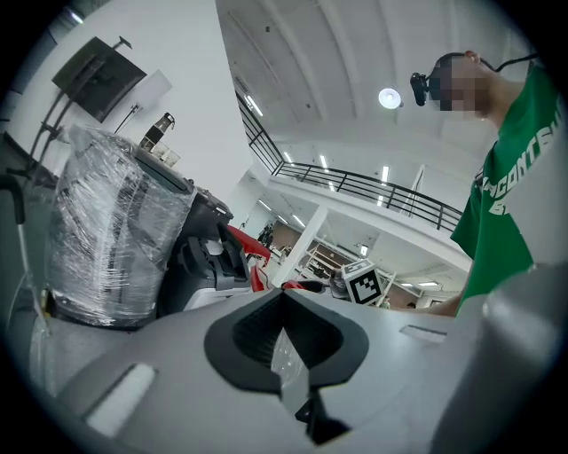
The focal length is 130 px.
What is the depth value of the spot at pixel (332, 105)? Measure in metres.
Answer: 3.900 m
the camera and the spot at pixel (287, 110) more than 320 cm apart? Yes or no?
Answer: yes
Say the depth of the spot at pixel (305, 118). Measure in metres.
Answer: 4.947 m
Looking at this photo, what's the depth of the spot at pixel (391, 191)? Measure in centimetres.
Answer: 287.1 cm
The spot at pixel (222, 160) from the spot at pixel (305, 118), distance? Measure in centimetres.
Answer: 512.3 cm
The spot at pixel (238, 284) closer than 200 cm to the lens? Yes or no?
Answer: yes
